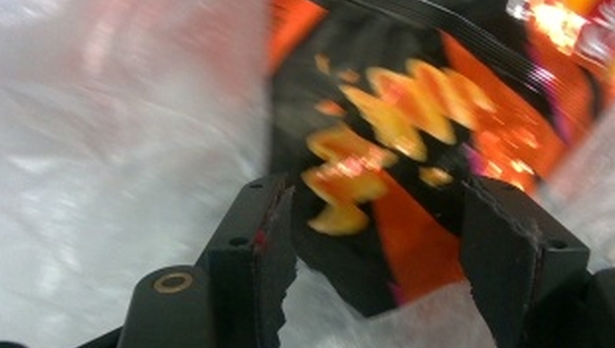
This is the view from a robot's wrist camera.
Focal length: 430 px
**Question:** At what distance from the camera does the spot at (285, 192) appear? Reply in plain English.
**Answer:** 0.099 m or so.

**Question:** Which object has the greater depth, the spot at (84, 26) or the spot at (76, 311)? Reply in plain English.
**Answer:** The spot at (84, 26).

**Question:** Give me the range from the camera to the spot at (93, 68). Reply in plain English.
**Answer:** I'd estimate 0.207 m.

